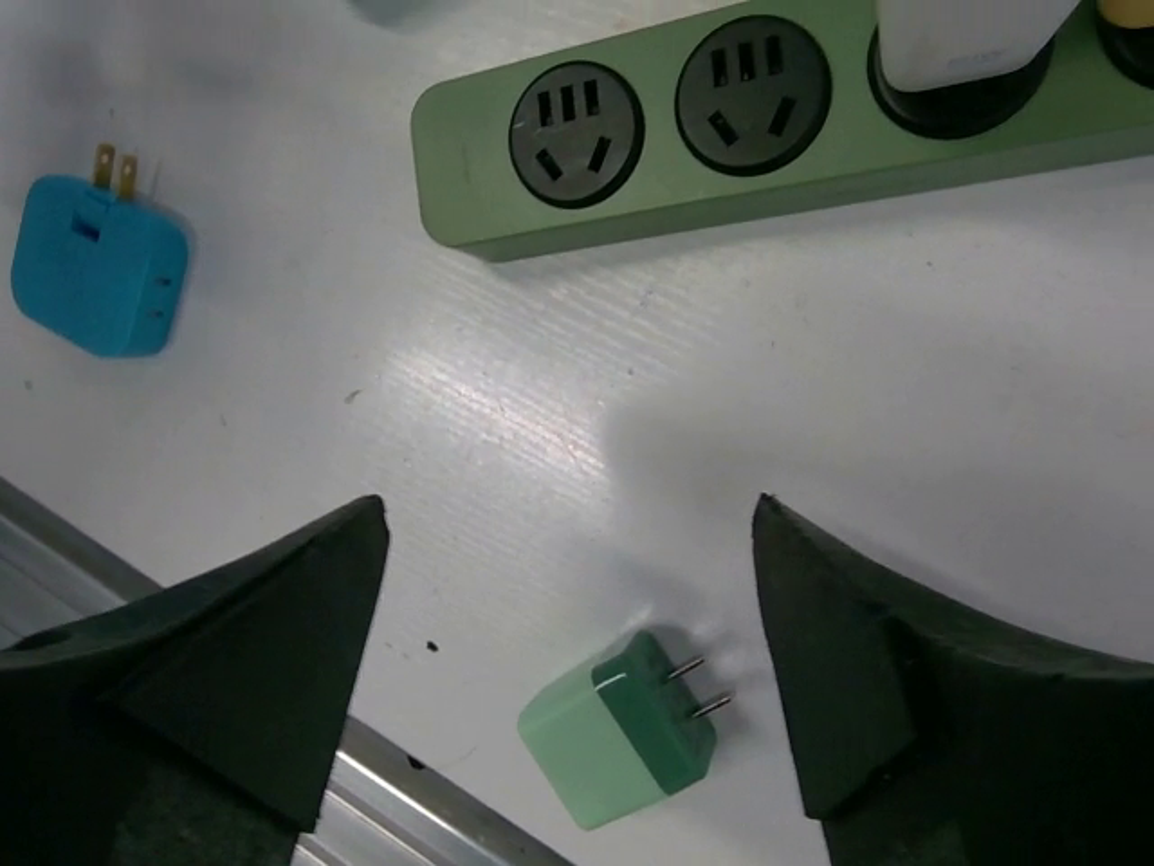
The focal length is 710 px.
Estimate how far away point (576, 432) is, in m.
0.22
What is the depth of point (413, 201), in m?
0.23
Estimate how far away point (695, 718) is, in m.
0.21
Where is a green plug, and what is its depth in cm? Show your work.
Pixel: (619, 735)
Edges: (549, 779), (689, 691)
Span in pixels = √((689 - 549)² + (779 - 691)²) = 165 px
Physical span ≈ 4.8 cm
Depth = focal length · physical span / span in pixels = 710 · 4.8 / 165 = 20.7 cm
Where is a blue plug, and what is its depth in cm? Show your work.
Pixel: (101, 260)
Edges: (81, 346), (123, 160)
Span in pixels = √((123 - 81)² + (346 - 160)²) = 191 px
Physical span ≈ 7.1 cm
Depth = focal length · physical span / span in pixels = 710 · 7.1 / 191 = 26.4 cm
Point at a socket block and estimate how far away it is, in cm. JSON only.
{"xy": [1088, 116], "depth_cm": 14.9}
